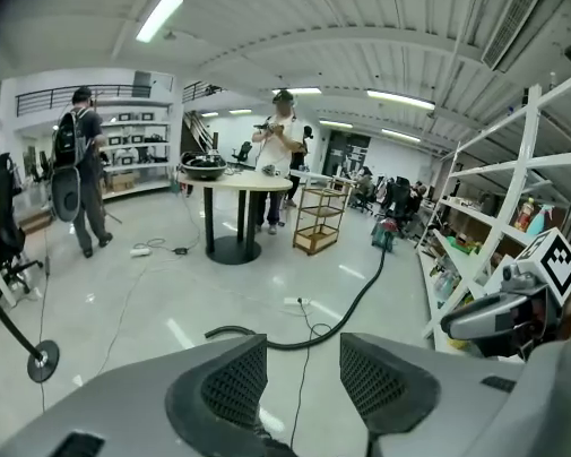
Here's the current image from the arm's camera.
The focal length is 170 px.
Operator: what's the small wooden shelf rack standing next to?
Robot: The wooden rack is on the floor next to the round table.
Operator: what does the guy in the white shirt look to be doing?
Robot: standing and handling something in his hands
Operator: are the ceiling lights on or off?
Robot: on
Operator: Would you say the spot at (327, 118) or the hose near (334, 330) is farther from the camera? Format: JSON
Robot: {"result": "spot at (327, 118)"}
